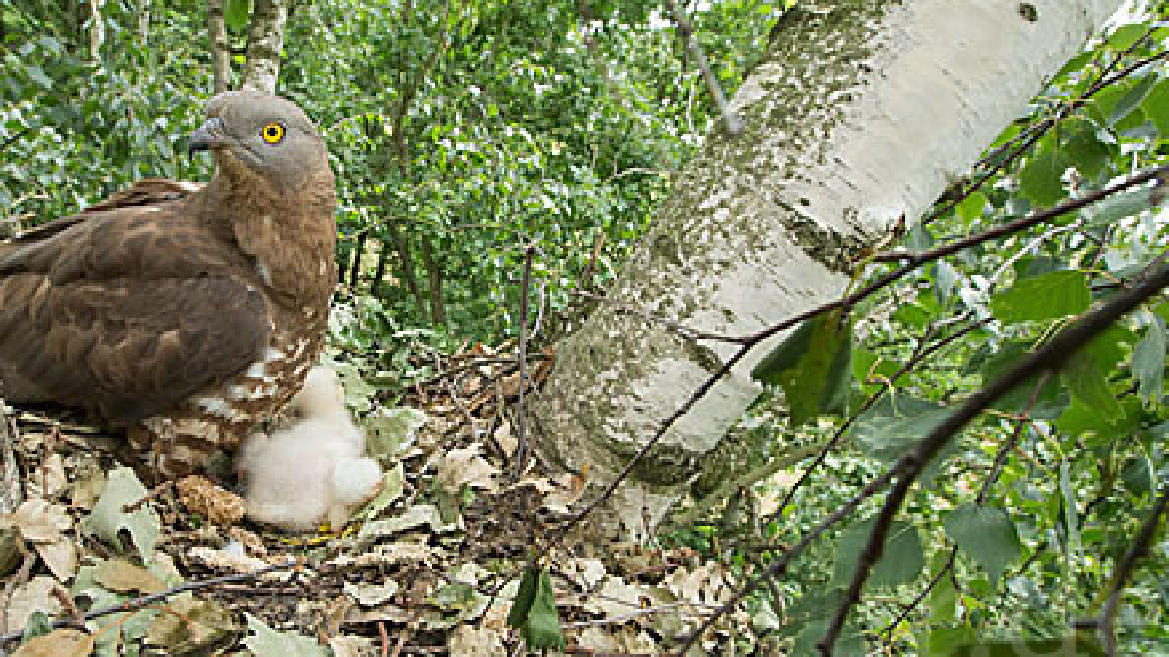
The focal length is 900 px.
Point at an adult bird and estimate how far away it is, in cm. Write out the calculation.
Pixel: (177, 292)
Opposite edges: (12, 401), (329, 172)
Span in pixels = √((329 - 12)² + (401 - 172)²) = 391 px
True span ≈ 33.2 cm
Depth = focal length × true span / span in pixels = 900 × 33.2 / 391 = 76.4 cm
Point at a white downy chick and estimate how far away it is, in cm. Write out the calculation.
Pixel: (308, 463)
Opposite edges: (281, 527), (340, 383)
Span in pixels = √((340 - 281)² + (527 - 383)²) = 156 px
True span ≈ 12.9 cm
Depth = focal length × true span / span in pixels = 900 × 12.9 / 156 = 74.4 cm
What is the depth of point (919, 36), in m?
0.558
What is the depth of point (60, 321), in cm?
75.0
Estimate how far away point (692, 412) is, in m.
0.636
